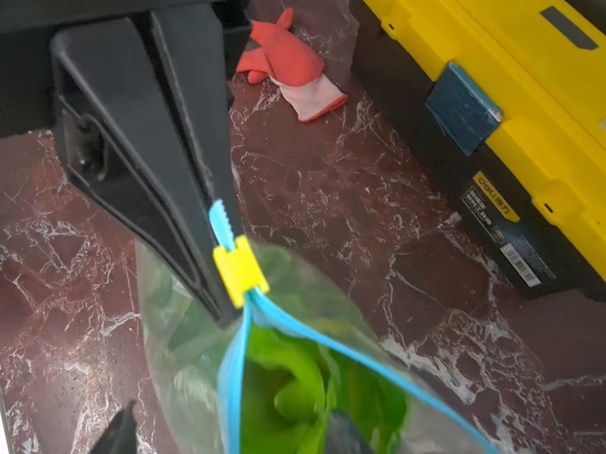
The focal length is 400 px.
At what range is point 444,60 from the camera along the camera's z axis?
374mm

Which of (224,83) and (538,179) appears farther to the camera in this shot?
(538,179)

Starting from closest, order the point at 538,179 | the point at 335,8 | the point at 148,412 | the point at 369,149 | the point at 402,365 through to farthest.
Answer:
the point at 538,179
the point at 148,412
the point at 402,365
the point at 369,149
the point at 335,8

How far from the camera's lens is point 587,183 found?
33.3cm

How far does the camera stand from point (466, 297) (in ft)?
1.544

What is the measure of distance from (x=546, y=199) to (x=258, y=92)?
1.126 ft

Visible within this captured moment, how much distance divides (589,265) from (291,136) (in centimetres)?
31.4

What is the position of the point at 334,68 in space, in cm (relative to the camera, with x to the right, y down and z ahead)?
(3.8, -20.5, 55.7)

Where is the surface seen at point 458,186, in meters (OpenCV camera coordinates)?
(0.160, -0.042, 0.467)

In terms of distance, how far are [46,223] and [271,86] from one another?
1.120 feet

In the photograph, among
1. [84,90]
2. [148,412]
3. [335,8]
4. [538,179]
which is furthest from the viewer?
[335,8]

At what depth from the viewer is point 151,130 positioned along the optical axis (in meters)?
0.094

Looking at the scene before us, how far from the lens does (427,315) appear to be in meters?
0.460

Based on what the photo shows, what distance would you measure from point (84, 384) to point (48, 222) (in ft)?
0.630

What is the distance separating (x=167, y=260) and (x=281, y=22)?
0.515 m

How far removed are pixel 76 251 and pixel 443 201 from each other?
0.443 metres

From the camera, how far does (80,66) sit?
84mm

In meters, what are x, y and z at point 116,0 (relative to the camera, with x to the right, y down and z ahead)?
(-0.048, -0.054, 0.092)

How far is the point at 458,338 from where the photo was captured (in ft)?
1.495

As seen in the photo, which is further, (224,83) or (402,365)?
(402,365)

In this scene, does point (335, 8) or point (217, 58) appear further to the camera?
point (335, 8)

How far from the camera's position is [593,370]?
45.8 centimetres

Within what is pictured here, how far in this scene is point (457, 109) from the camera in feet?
1.269
